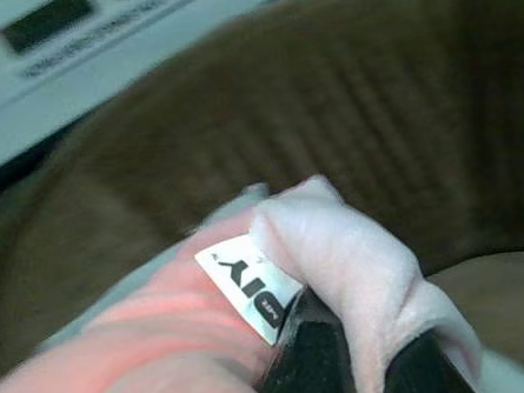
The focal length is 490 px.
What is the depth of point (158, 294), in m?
0.111
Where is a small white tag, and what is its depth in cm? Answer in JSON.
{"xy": [258, 288], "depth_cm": 10.3}
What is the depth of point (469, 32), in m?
0.538
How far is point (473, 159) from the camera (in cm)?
58.1
